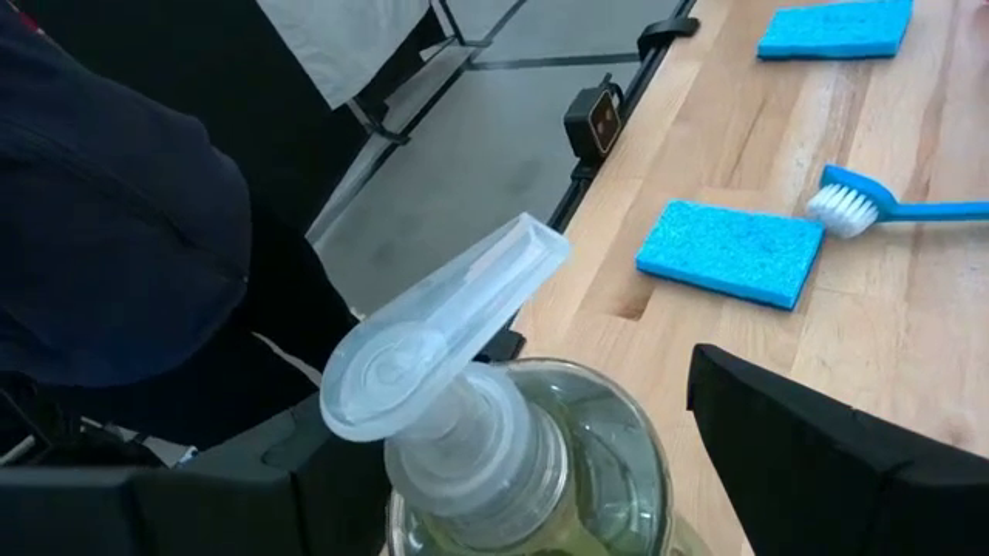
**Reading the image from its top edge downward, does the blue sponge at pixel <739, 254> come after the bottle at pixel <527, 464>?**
no

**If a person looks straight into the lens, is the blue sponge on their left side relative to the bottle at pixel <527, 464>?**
yes

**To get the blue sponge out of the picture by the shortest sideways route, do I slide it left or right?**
right

